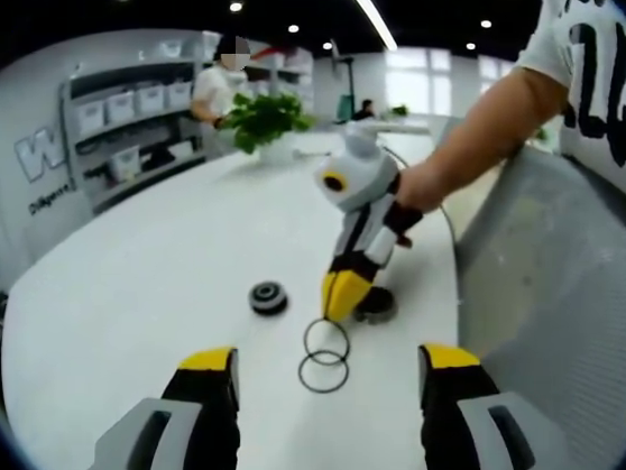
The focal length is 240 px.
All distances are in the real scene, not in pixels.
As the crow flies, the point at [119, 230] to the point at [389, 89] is 542 centimeters.
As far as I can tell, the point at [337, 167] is 23 centimeters from the camera.
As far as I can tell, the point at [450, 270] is 28 centimeters from the camera.
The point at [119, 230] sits 52 centimeters from the camera.
